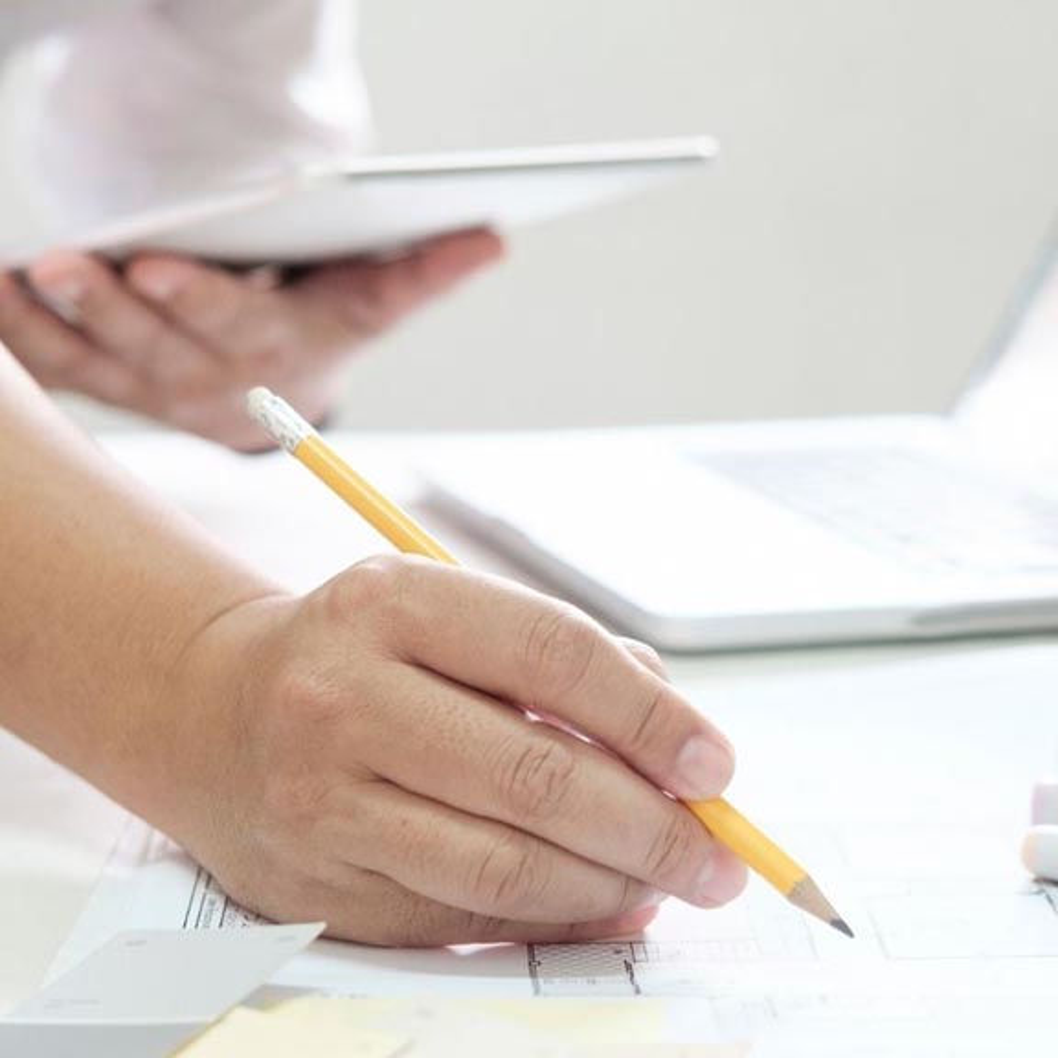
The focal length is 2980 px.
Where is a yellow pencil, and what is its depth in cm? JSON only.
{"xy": [428, 548], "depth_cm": 66.1}
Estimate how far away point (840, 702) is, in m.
0.79
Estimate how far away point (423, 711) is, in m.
0.61
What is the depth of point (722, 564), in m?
0.88
